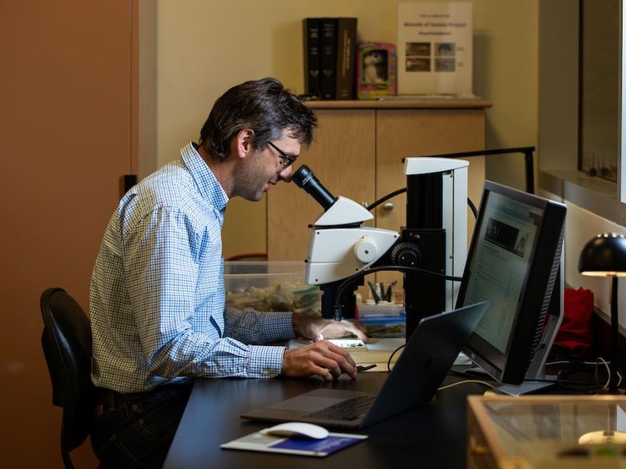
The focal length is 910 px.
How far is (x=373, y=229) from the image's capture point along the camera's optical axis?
2115mm

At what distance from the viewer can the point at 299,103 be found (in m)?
2.32

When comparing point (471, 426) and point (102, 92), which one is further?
point (102, 92)

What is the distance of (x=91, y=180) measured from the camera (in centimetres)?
337

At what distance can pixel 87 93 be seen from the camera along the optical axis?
132 inches

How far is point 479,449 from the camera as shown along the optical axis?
95 centimetres

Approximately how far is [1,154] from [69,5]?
23.8 inches

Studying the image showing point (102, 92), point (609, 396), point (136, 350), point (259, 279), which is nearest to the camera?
point (609, 396)

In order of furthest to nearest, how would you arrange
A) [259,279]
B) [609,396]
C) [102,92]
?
1. [102,92]
2. [259,279]
3. [609,396]

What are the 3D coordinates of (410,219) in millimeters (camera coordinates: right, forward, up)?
(233, 2169, 35)

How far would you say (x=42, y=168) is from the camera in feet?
11.0

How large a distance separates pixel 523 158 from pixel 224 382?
223 cm

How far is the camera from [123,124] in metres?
3.36

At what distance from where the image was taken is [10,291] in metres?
3.38

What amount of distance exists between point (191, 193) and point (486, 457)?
1.32m

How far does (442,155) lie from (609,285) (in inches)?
48.5

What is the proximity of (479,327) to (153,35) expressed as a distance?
7.76 feet

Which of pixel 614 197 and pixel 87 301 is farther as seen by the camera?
pixel 87 301

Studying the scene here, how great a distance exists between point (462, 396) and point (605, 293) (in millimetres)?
681

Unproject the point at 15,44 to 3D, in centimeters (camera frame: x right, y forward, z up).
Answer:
(-109, 333, 70)

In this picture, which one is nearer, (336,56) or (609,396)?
(609,396)

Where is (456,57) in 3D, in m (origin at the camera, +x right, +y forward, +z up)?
(0.58, 3.67, 0.72)

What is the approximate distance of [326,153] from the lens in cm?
345
